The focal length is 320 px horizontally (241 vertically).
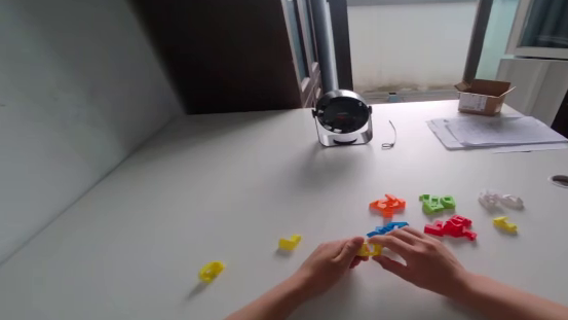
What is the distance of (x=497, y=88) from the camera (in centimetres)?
92.6

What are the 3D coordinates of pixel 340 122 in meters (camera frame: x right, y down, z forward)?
(0.146, -0.131, 0.841)

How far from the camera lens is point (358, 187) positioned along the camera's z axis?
67.9 centimetres

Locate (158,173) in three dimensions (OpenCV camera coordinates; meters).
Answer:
(-0.292, 0.046, 0.876)

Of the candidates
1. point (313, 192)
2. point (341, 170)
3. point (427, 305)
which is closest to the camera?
point (427, 305)

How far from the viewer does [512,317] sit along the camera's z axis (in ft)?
0.941

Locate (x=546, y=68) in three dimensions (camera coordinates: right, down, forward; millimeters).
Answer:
(1508, -733, 1637)

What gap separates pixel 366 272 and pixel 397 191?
0.822ft

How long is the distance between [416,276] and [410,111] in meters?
0.859

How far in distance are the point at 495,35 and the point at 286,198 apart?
239.6cm

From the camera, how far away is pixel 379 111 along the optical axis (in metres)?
1.098

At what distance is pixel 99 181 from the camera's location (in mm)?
858

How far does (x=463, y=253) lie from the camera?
1.469ft

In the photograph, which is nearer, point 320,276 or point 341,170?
point 320,276

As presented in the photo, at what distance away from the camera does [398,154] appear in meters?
0.796

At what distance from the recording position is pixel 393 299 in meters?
0.398

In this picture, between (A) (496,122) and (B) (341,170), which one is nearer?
(B) (341,170)

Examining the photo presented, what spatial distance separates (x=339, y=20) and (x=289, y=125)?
1.278 metres

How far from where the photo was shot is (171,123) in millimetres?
1276

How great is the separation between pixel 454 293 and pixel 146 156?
0.894m

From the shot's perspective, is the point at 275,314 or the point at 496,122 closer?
the point at 275,314

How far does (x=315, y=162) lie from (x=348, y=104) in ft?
0.699

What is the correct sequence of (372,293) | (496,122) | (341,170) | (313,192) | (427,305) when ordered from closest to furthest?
(427,305) → (372,293) → (313,192) → (341,170) → (496,122)
